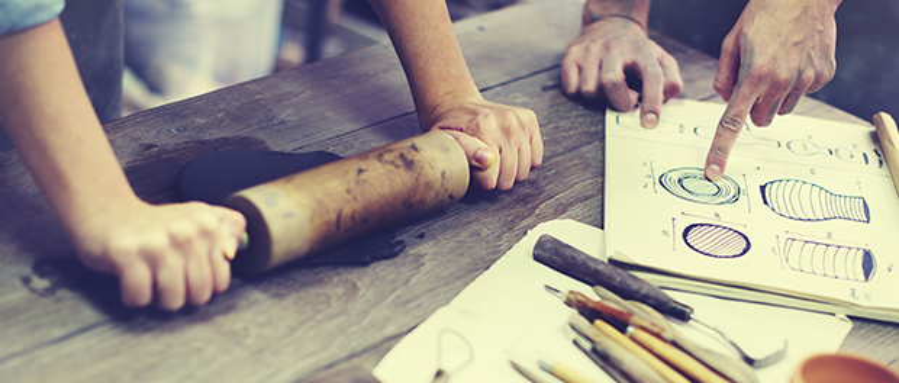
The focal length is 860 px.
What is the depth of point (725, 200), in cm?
75.2
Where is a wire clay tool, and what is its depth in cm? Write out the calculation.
Pixel: (627, 287)
Edge pixels: (537, 244), (777, 360)
Size in pixels = sqrt((777 - 537)**2 + (360 - 244)**2) = 267 px
Actual size ~ 20.0 cm
Distance from the camera = focal length * actual size / size in pixels = 860 * 20.0 / 267 = 64.4 cm
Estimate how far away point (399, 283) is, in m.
0.643
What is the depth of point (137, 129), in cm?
78.1
